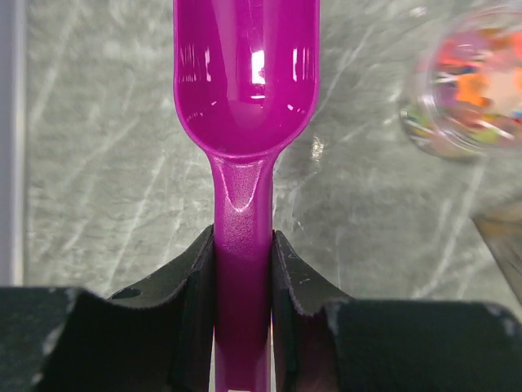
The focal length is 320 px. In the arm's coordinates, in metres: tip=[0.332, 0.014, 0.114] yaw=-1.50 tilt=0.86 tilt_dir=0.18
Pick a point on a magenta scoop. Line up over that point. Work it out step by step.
Magenta scoop: pixel (245, 81)
Going straight down, the gripper lands at: (247, 236)
Gap right in the image ≈ 0.000 m
Gap up in the image ≈ 0.067 m
Image right, in the arm's axes = (cos(yaw), sin(yaw)) = (cos(-1.50), sin(-1.50)) = (0.071, -0.997)
Image up, in the arm's axes = (-sin(yaw), cos(yaw)) = (0.997, 0.071)
Move = gap right · image right + gap up · image up = 0.000 · (0.071, -0.997) + 0.067 · (0.997, 0.071) = (0.067, 0.005) m
Goal = tip + move = (0.332, 0.014) + (0.067, 0.005) = (0.399, 0.019) m
Distance to move = √(0.067² + 0.005²) = 0.067 m
Lined up before the move (within 0.02 m)? 0.067 ≥ 0.02, so no
